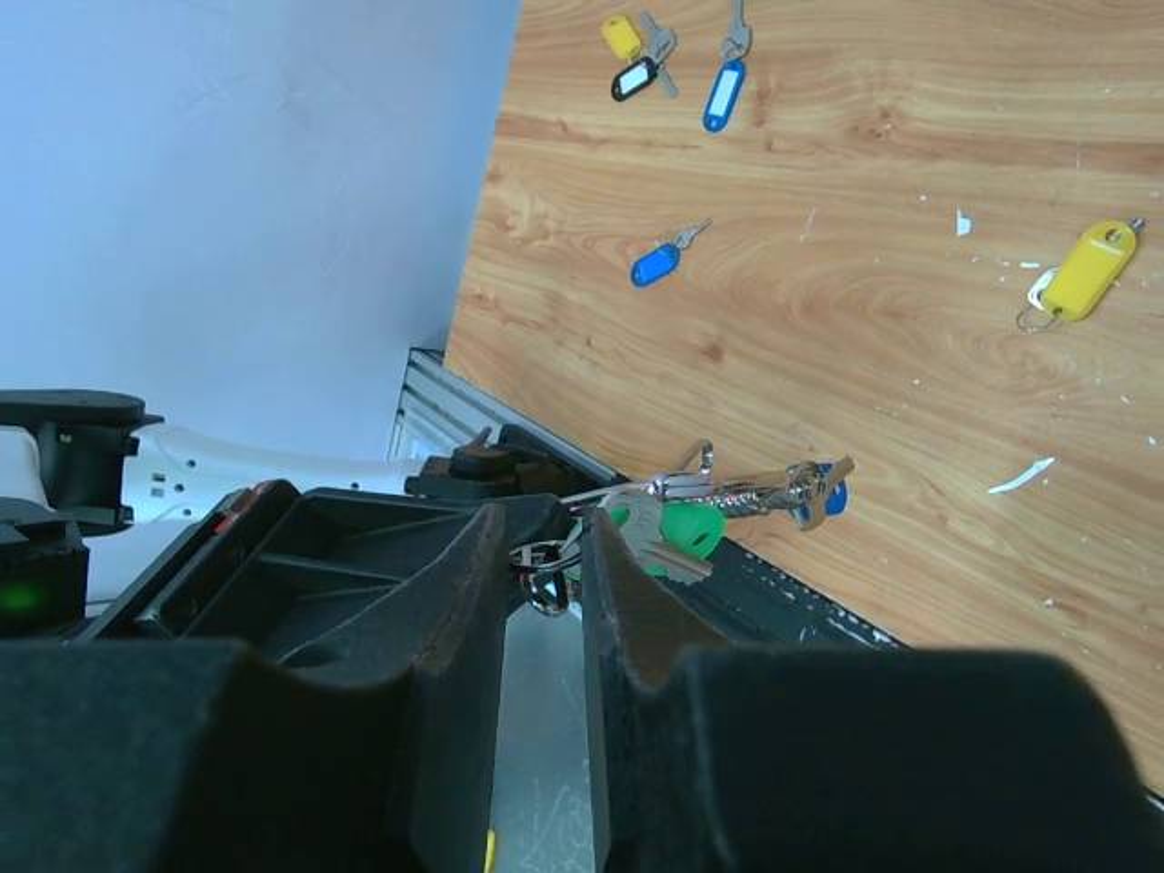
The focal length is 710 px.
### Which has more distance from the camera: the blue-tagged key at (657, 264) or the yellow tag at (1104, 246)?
The blue-tagged key sits farther back.

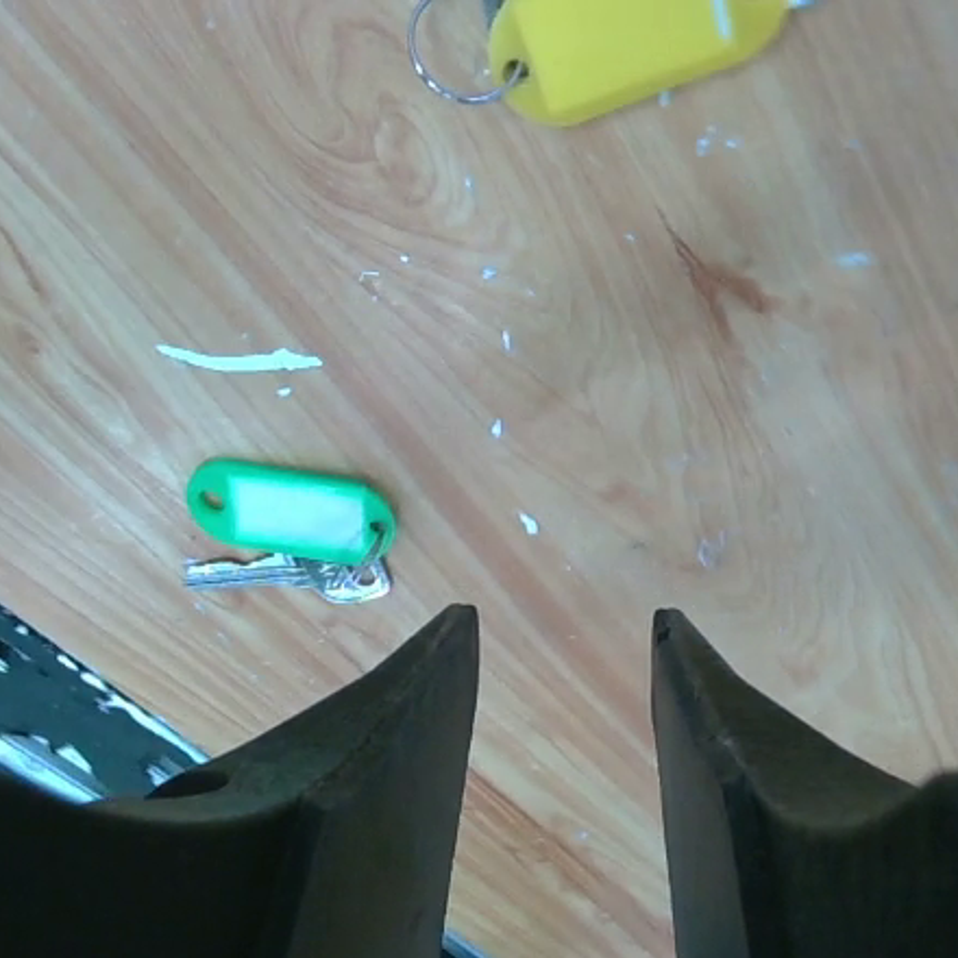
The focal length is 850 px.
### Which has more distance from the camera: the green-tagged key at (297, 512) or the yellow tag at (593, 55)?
The green-tagged key sits farther back.

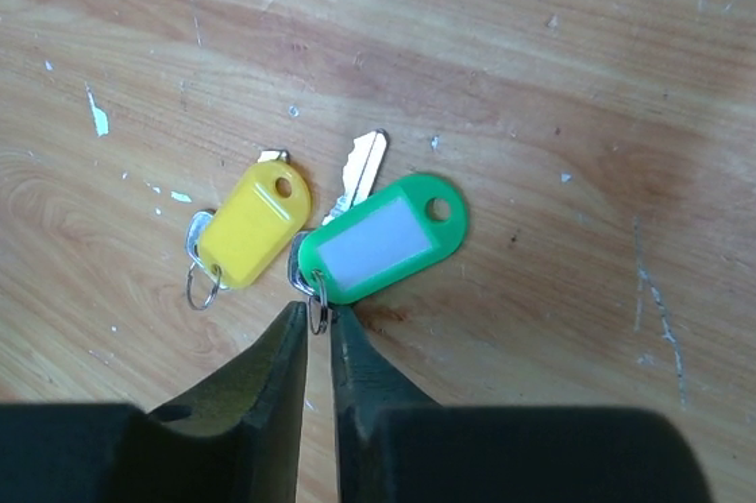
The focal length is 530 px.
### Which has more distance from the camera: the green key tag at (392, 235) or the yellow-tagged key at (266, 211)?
The yellow-tagged key sits farther back.

